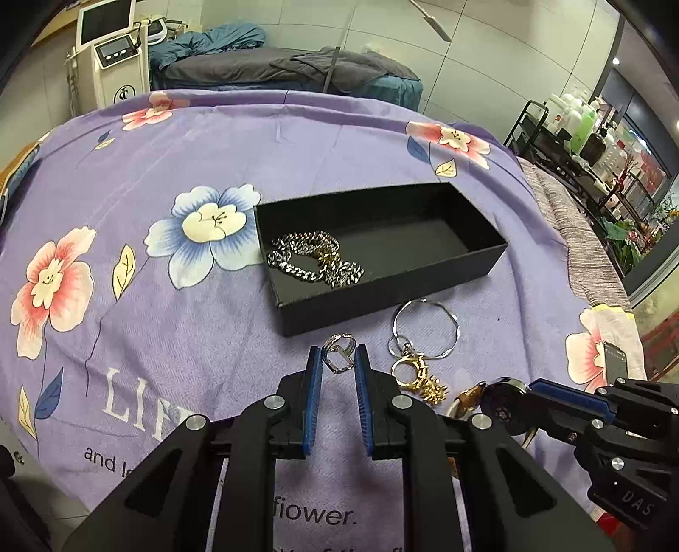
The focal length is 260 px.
Question: For this photo, is the point at 453,228 or the point at 535,415 closer to the camera?
Answer: point at 535,415

Question: Give the depth of the point at 214,364 relative to the camera. (Unit: millimeters) Just the number.
Answer: 150

Question: Can you see whether the point at 338,212 or the point at 450,132 is farther from the camera?
Answer: point at 450,132

